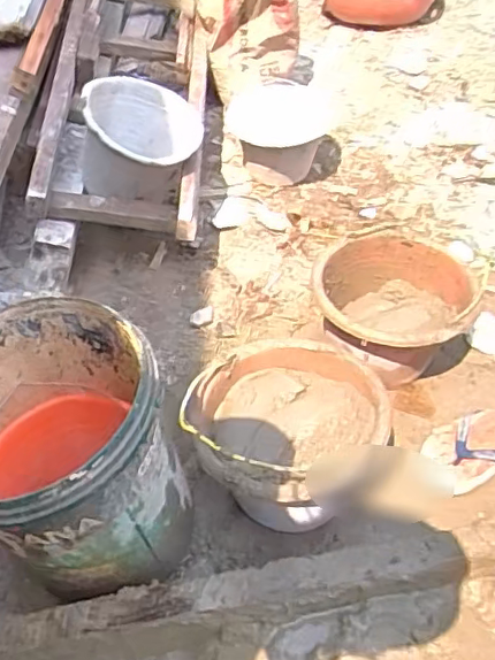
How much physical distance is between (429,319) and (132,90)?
0.790 m

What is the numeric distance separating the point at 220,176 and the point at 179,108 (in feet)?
0.899

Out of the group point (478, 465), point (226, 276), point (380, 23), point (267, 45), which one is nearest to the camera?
point (478, 465)

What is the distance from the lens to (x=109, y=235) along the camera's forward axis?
1.534 m

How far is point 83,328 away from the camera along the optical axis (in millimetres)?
886

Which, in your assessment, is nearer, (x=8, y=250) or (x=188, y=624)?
(x=188, y=624)

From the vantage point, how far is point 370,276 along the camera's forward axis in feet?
4.203

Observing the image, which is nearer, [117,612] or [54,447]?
[117,612]

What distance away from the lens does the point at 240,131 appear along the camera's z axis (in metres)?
1.882

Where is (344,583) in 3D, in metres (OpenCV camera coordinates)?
(0.121, 0.319, 0.842)

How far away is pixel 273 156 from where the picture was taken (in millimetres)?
1572

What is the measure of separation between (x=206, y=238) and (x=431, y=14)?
1.338 metres

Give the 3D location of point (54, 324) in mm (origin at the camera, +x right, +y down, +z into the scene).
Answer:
(-264, -7, 892)

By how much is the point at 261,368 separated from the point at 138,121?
0.690 m

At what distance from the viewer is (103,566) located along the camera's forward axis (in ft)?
2.779

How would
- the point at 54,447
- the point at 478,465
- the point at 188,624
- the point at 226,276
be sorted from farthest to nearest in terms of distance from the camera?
the point at 226,276
the point at 478,465
the point at 54,447
the point at 188,624

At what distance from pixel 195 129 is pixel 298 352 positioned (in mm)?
662

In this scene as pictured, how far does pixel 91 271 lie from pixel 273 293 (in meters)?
0.407

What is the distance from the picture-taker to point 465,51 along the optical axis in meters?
2.119

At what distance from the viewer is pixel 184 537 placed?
0.970 metres

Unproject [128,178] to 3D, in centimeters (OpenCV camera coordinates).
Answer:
(-26.8, -34.1, 147.4)

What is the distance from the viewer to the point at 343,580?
33.23 inches

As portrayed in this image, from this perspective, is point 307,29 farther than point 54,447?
Yes
